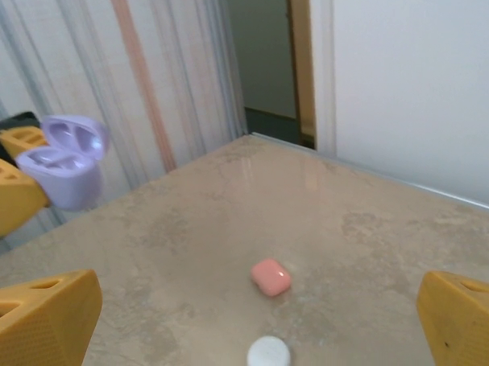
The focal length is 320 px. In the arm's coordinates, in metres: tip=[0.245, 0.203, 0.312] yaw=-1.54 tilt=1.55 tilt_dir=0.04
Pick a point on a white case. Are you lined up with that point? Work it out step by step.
White case: pixel (268, 352)
Where the gripper would land if lowered straight down: below the image
Gap right in the image ~ -0.026 m
Gap up in the image ~ 0.152 m
Image right, in the arm's axes = (cos(yaw), sin(yaw)) = (cos(-1.54), sin(-1.54)) = (0.031, -1.000)
Image up, in the arm's axes = (-sin(yaw), cos(yaw)) = (1.000, 0.031)
Move = gap right * image right + gap up * image up = -0.026 * (0.031, -1.000) + 0.152 * (1.000, 0.031) = (0.151, 0.031) m
Target = tip + move = (0.245, 0.203) + (0.151, 0.031) = (0.396, 0.234) m
Length of the move = sqrt(0.151**2 + 0.031**2) = 0.154 m
Lined up (within 0.02 m)? 0.154 >= 0.02, so no
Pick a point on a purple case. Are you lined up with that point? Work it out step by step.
Purple case: pixel (64, 166)
Where the gripper would land if lowered straight down: below the image
Gap right in the image ~ -0.102 m
Gap up in the image ~ 0.078 m
Image right, in the arm's axes = (cos(yaw), sin(yaw)) = (cos(-1.54), sin(-1.54)) = (0.031, -1.000)
Image up, in the arm's axes = (-sin(yaw), cos(yaw)) = (1.000, 0.031)
Move = gap right * image right + gap up * image up = -0.102 * (0.031, -1.000) + 0.078 * (1.000, 0.031) = (0.075, 0.104) m
Target = tip + move = (0.245, 0.203) + (0.075, 0.104) = (0.320, 0.307) m
Length of the move = sqrt(0.075**2 + 0.104**2) = 0.128 m
Lined up (within 0.02 m)? 0.128 >= 0.02, so no
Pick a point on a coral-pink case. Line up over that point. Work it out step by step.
Coral-pink case: pixel (271, 277)
Where the gripper would land if lowered straight down: below the image
Gap right in the image ~ -0.020 m
Gap up in the image ~ 0.260 m
Image right, in the arm's axes = (cos(yaw), sin(yaw)) = (cos(-1.54), sin(-1.54)) = (0.031, -1.000)
Image up, in the arm's axes = (-sin(yaw), cos(yaw)) = (1.000, 0.031)
Move = gap right * image right + gap up * image up = -0.020 * (0.031, -1.000) + 0.260 * (1.000, 0.031) = (0.259, 0.028) m
Target = tip + move = (0.245, 0.203) + (0.259, 0.028) = (0.504, 0.231) m
Length of the move = sqrt(0.259**2 + 0.028**2) = 0.261 m
Lined up to begin with (within 0.02 m)? 0.261 >= 0.02, so no
